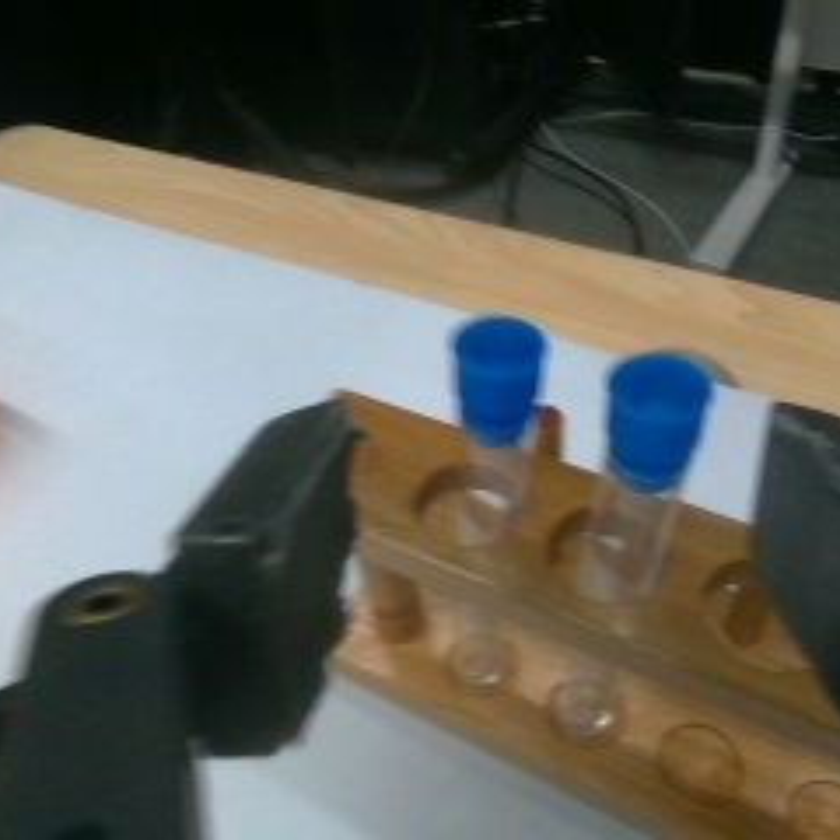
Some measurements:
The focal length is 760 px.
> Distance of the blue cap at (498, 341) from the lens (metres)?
around 0.129 m
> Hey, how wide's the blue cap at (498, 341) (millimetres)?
around 13 mm
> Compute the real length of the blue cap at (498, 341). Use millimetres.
around 22 mm
